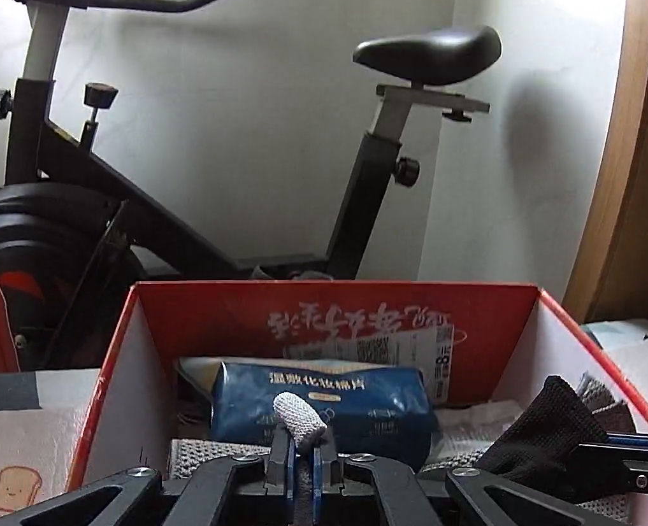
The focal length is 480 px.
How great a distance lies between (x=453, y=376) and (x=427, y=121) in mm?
846

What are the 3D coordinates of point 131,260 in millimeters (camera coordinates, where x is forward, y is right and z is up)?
(764, -326, 10)

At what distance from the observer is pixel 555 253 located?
0.709m

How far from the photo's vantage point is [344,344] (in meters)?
0.338

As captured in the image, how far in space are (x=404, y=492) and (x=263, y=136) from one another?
997mm

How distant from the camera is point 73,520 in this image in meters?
0.066

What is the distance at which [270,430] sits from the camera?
0.236 meters

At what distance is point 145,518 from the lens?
72mm

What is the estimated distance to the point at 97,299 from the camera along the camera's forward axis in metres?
0.752

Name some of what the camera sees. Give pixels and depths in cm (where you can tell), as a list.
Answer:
- dark blue packet [327, 411]
- black exercise bike [137, 208]: 73.6 cm

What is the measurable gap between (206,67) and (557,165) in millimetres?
703

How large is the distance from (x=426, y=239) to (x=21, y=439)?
3.471ft

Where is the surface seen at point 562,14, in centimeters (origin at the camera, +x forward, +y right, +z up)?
(62.7, 38.5, 41.3)

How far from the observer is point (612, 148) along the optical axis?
0.555 meters

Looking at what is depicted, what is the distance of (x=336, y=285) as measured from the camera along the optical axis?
32.4 cm

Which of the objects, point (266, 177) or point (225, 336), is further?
point (266, 177)

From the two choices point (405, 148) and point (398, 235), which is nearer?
point (405, 148)

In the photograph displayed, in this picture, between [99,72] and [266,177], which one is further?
[266,177]
